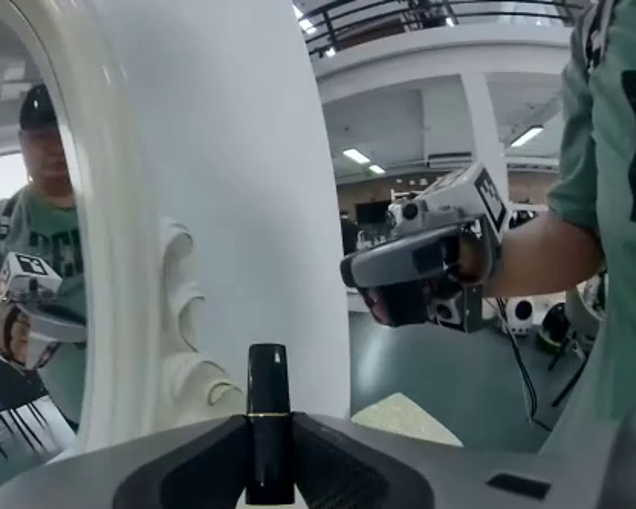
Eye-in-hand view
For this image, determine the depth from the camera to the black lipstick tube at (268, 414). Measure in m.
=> 0.089 m
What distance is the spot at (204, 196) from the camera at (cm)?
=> 27.1 cm
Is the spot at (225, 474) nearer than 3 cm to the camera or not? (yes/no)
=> No
